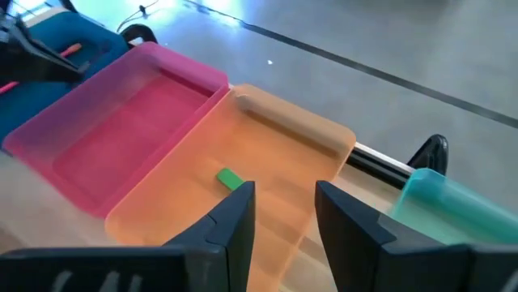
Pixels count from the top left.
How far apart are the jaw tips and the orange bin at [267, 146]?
29.4 centimeters
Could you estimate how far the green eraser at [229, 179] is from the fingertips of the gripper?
26.3 centimeters
